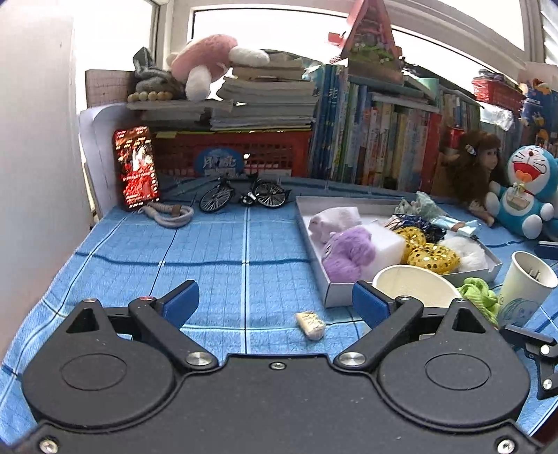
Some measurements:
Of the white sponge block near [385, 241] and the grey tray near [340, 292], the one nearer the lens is the grey tray.
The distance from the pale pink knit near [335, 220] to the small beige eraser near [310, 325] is 164 mm.
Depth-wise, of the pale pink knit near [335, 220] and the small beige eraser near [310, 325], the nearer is the small beige eraser.
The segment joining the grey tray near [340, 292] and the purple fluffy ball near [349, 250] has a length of 51 mm.
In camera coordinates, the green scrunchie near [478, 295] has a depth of 198 mm.
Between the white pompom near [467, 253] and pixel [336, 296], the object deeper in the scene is the white pompom near [467, 253].
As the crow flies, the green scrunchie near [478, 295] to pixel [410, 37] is 820 mm.
